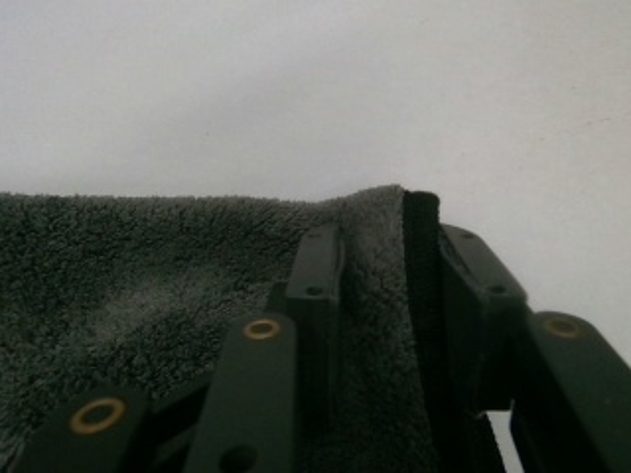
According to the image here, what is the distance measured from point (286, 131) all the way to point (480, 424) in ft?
0.330

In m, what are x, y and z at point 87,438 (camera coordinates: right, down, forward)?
(-0.027, 0.024, 0.053)

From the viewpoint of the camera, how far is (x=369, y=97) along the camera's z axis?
0.470ft

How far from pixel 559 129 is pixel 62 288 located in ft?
0.497

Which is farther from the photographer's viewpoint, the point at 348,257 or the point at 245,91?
the point at 245,91

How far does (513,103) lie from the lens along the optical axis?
0.467 ft

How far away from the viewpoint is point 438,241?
0.091 meters

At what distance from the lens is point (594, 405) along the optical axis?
5.0 cm

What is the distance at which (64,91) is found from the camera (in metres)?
0.145

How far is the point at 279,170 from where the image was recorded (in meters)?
0.132

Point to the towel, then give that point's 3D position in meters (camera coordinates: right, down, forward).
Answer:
(123, 286), at (-0.044, 0.011, 0.100)

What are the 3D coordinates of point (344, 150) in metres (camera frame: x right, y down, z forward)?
(0.009, -0.027, 0.135)

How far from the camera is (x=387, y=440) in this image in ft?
0.267

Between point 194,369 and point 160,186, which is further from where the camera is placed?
point 160,186

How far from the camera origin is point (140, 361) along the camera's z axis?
0.093m

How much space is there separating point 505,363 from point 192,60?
0.452 feet

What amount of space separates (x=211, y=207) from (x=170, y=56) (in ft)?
0.261

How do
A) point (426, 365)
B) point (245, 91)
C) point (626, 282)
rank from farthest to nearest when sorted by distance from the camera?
point (245, 91), point (626, 282), point (426, 365)
